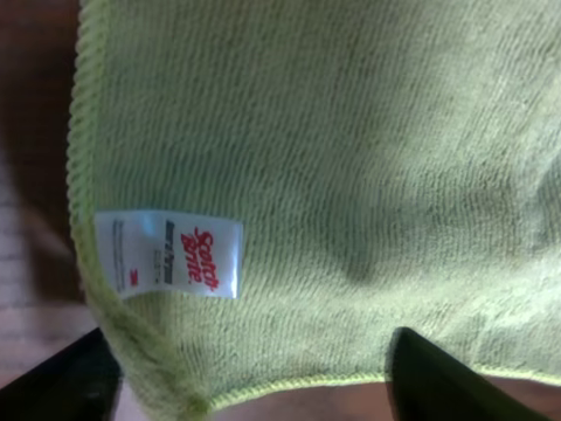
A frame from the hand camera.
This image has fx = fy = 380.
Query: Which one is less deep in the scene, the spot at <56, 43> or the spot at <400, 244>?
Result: the spot at <56, 43>
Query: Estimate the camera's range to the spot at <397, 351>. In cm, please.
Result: roughly 9.2 centimeters
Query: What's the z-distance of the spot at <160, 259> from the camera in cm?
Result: roughly 9.5 centimeters
